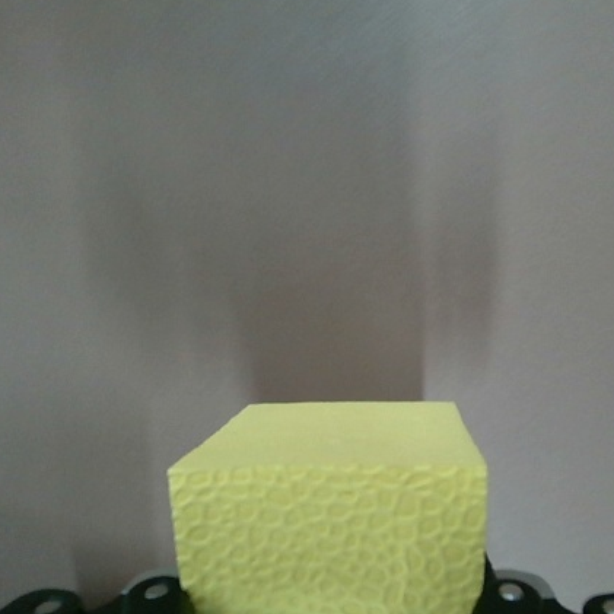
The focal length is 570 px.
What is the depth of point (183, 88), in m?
0.191
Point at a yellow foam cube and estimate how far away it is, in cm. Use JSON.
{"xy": [328, 521], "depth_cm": 10.5}
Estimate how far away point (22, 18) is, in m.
0.186
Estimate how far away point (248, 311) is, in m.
0.206
